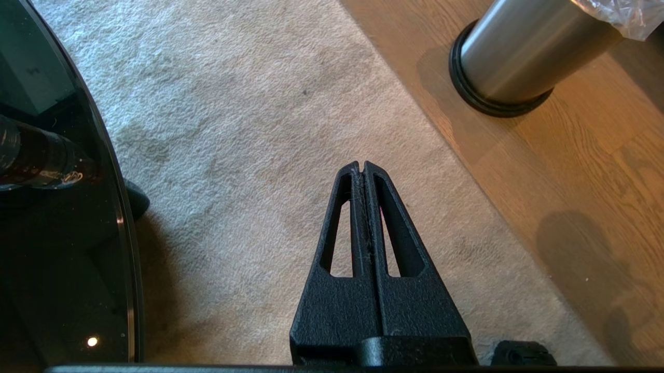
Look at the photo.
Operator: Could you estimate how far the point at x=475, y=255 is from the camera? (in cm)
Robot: about 66.7 centimeters
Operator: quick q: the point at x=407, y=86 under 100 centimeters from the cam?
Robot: yes
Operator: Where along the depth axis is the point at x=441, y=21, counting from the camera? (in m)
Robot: about 0.751 meters
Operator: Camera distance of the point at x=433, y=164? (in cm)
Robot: about 69.4 centimeters
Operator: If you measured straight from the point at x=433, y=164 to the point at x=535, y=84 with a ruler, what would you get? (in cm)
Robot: about 23.0 centimeters
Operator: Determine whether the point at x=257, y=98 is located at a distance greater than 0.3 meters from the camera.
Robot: yes
